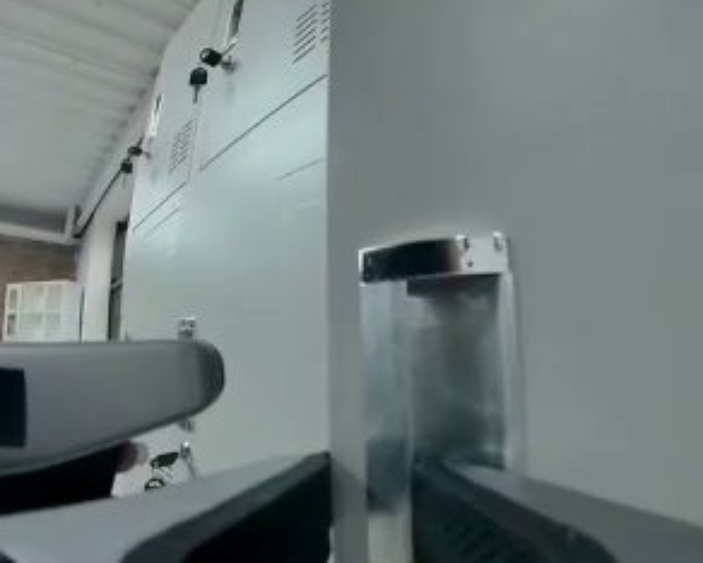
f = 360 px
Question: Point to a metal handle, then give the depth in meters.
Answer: (x=436, y=371), 0.11 m

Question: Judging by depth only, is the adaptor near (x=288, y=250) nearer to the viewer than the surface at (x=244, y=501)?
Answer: adaptor not found

